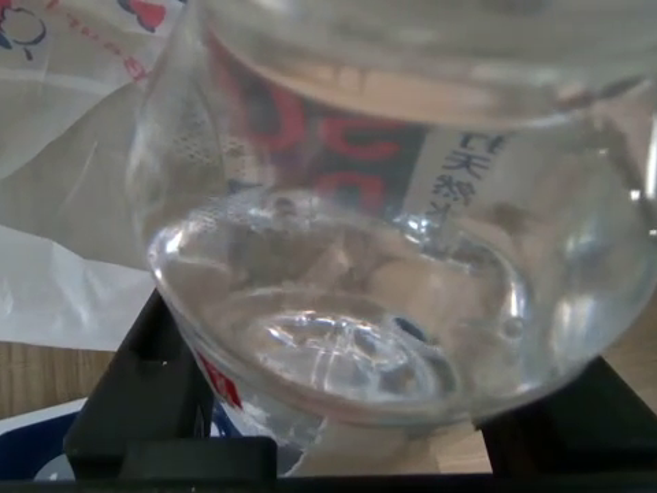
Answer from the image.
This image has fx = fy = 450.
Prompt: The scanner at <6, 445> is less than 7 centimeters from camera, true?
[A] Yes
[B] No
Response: [B]

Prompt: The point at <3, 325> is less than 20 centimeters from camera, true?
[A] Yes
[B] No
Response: [A]

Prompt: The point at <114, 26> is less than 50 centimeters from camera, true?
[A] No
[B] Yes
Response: [B]

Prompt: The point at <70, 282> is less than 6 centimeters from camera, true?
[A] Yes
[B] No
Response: [B]

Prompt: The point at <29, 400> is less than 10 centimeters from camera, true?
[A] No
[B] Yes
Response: [A]

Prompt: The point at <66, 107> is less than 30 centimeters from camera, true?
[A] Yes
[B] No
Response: [A]

